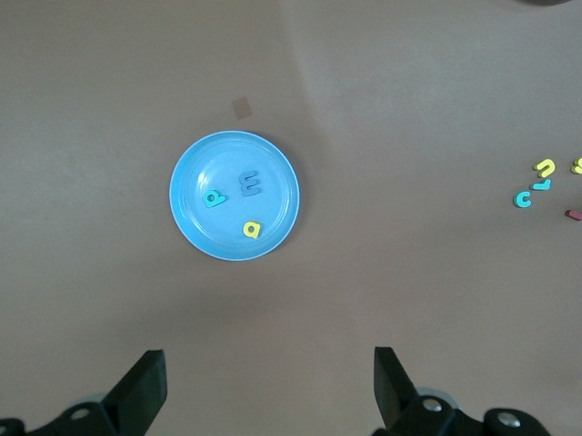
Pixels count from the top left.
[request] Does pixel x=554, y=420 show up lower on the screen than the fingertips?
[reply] Yes.
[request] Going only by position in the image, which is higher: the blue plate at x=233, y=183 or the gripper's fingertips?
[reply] The blue plate at x=233, y=183 is higher in the image.
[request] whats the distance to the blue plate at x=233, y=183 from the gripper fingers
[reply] It's 41.2 cm.
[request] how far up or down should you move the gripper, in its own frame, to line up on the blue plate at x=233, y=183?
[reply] Move 8.7 cm up.
